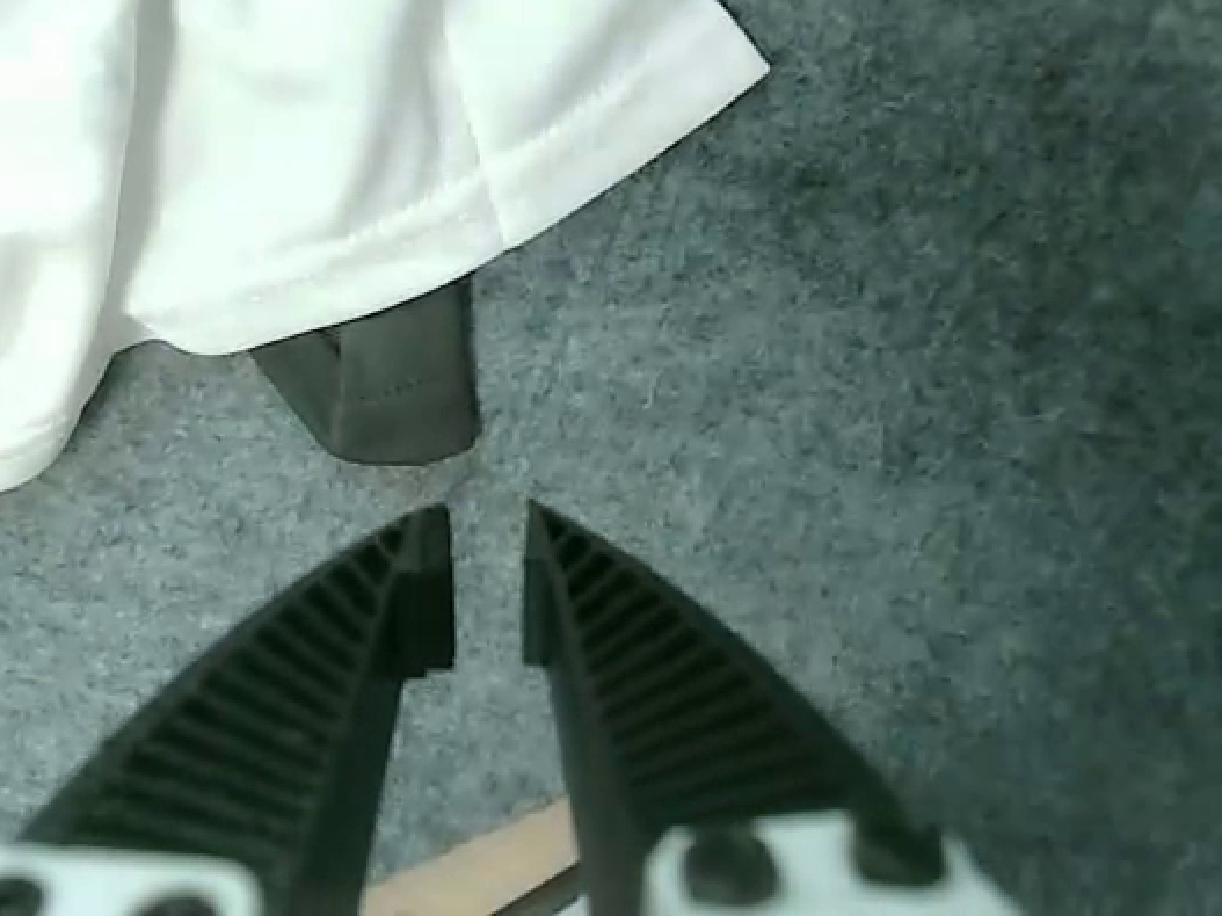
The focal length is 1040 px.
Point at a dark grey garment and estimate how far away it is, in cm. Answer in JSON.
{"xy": [383, 386], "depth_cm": 22.4}
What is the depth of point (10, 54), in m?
0.18
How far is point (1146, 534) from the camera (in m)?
0.23
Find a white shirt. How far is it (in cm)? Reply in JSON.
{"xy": [121, 82], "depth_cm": 18.5}
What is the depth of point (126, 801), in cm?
8.0
